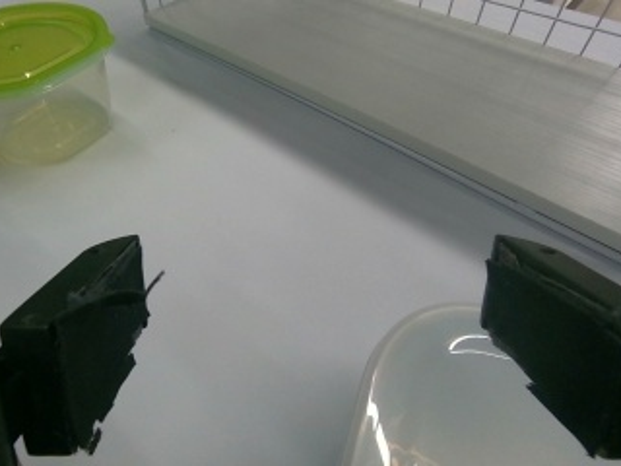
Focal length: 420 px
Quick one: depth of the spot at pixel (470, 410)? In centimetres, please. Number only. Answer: 17.1
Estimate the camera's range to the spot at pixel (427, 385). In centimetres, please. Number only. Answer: 17.7
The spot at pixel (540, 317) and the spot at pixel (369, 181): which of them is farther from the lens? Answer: spot at pixel (369, 181)
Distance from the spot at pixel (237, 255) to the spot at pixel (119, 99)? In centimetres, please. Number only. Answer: 17.2
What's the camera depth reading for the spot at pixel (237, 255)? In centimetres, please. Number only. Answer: 21.5
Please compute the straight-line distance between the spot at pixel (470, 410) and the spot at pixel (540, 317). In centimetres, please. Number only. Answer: 10.8
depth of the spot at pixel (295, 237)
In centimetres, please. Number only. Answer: 22.3
